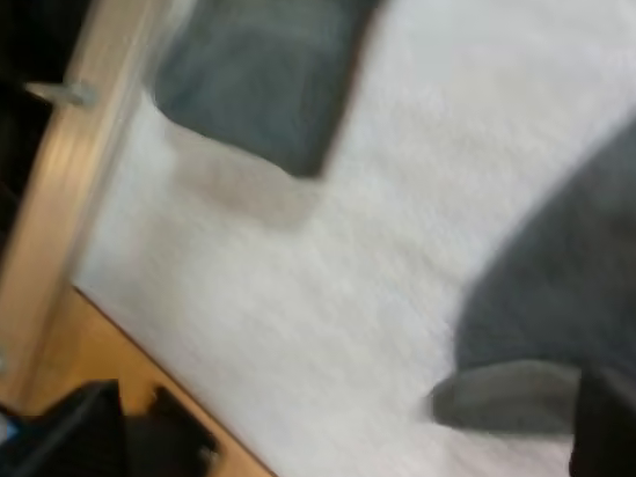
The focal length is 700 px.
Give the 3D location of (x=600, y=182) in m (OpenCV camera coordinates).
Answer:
(0.120, -0.024, 0.305)

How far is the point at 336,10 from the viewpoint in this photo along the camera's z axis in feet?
1.24

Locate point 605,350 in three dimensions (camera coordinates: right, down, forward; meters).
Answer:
(0.118, 0.046, 0.292)

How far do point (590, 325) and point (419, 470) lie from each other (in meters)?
0.11

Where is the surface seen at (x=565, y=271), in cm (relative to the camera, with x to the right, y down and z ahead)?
(10.7, 1.4, 30.7)

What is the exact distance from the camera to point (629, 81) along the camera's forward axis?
30.3cm

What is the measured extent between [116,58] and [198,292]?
0.20 metres

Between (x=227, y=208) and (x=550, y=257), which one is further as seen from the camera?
(x=227, y=208)

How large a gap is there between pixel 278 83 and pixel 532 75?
0.13 m

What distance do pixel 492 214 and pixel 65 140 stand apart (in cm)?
37.1

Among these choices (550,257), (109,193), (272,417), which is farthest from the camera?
(109,193)

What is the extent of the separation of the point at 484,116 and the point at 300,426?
0.635 ft

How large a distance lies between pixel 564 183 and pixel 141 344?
0.31 m

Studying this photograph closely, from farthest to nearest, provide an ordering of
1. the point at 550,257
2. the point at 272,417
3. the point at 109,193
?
the point at 109,193, the point at 272,417, the point at 550,257

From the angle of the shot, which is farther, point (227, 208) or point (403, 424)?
point (227, 208)

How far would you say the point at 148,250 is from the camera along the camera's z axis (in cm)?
49.9

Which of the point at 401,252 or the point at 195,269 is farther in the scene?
the point at 195,269

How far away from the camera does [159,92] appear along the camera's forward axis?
0.47 metres

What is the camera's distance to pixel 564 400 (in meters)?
0.30

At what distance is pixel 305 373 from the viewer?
394mm

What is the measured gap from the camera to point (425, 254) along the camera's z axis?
0.35 metres

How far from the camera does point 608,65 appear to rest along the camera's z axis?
0.31 meters

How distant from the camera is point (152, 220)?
0.50 m
